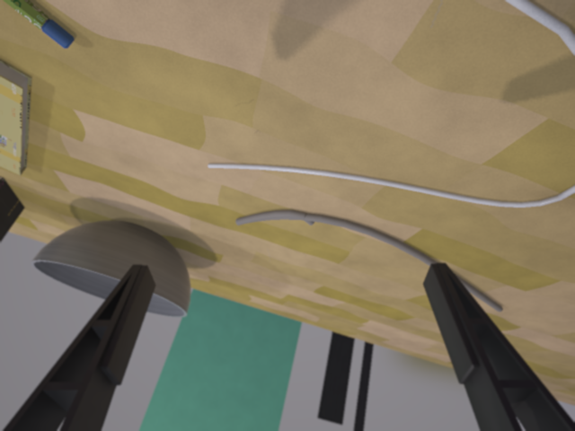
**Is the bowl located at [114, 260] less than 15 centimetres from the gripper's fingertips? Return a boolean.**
False

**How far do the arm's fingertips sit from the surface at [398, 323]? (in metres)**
Around 0.429 metres, I'd say.

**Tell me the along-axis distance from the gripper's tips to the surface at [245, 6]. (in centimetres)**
Approximately 8.7 centimetres.

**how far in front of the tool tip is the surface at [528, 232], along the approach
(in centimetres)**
Looks like 8.9 centimetres.

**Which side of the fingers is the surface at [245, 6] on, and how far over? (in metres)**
It's 0.018 metres to the left.

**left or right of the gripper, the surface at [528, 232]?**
That's right.

